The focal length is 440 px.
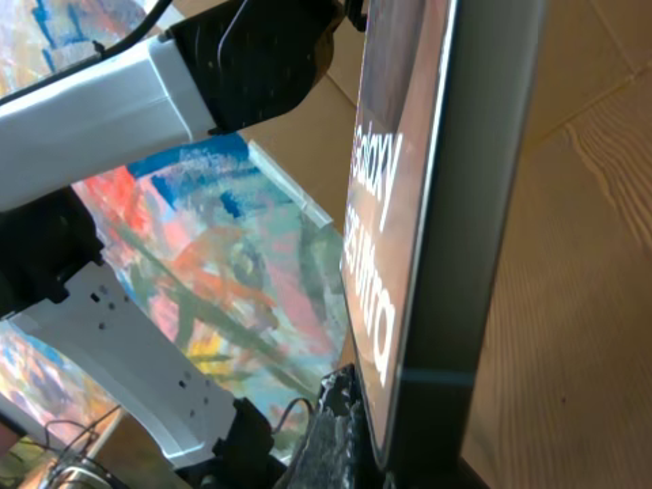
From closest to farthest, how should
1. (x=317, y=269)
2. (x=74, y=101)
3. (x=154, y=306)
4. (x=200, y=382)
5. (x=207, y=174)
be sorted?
1. (x=74, y=101)
2. (x=200, y=382)
3. (x=207, y=174)
4. (x=317, y=269)
5. (x=154, y=306)

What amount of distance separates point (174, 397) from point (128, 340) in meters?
0.063

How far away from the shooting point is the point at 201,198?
0.990m

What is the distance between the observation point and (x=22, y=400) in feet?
5.011

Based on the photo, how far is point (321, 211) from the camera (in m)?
0.931

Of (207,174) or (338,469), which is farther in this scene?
(207,174)

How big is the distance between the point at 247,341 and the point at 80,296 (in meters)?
0.893

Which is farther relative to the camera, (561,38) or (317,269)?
(317,269)

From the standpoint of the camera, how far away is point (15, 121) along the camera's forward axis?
256 millimetres

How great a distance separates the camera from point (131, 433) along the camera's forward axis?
4.311ft

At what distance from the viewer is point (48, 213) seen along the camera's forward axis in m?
0.333

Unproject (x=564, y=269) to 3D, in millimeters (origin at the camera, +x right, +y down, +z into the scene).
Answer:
(264, 28, 467)

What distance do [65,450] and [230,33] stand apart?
1.712 meters

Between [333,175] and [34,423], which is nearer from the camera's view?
[333,175]

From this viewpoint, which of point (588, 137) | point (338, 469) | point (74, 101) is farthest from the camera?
point (588, 137)

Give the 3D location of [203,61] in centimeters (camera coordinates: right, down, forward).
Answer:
(-5.8, -8.8, 21.5)

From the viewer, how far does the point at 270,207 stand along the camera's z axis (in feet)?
3.163

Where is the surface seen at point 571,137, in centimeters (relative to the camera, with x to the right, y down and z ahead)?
(38.1, -16.6, 65.3)

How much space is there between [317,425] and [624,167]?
587 millimetres

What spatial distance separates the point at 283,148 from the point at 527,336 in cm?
58.7

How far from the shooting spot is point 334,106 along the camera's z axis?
0.801m

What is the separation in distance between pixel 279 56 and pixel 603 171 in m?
0.500

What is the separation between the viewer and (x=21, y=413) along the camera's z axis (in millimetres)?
1532
